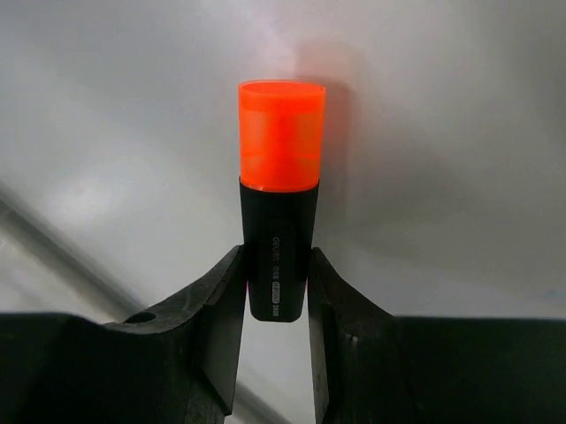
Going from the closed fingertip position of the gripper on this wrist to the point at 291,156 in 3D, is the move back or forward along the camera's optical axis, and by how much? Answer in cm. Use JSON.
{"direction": "back", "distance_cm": 4.4}

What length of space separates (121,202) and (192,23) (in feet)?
0.399

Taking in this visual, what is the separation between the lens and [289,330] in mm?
215

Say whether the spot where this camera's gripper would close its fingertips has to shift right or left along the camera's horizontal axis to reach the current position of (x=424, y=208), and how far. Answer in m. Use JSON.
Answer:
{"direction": "right", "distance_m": 0.055}

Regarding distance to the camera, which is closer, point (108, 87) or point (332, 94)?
point (332, 94)

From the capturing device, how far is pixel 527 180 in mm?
108

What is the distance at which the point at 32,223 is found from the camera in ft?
0.890

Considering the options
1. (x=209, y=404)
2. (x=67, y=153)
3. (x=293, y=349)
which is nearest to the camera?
(x=209, y=404)

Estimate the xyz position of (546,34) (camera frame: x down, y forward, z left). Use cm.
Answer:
(-4.3, 8.5, -6.4)

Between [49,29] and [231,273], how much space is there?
0.131 meters

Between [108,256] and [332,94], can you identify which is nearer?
[332,94]

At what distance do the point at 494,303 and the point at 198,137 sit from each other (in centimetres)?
14.2

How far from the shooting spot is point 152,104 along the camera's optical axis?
5.82 inches

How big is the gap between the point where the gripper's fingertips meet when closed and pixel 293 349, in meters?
0.107

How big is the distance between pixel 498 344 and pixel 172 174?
161 mm

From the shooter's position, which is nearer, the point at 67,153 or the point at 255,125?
the point at 255,125

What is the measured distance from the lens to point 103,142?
175mm

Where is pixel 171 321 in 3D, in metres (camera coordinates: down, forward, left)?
(0.023, 0.071, 0.025)

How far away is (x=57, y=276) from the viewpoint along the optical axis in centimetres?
31.1

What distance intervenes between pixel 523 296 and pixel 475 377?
0.425 ft

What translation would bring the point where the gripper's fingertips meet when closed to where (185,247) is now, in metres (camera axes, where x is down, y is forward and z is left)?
(0.003, 0.055, 0.056)

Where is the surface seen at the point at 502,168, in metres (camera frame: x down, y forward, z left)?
(-0.013, 0.108, -0.067)

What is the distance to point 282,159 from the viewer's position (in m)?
0.105

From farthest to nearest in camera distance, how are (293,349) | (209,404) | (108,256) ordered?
(108,256)
(293,349)
(209,404)

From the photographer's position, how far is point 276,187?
110 mm

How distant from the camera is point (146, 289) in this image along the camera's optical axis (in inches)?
10.24

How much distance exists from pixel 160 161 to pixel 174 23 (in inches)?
2.61
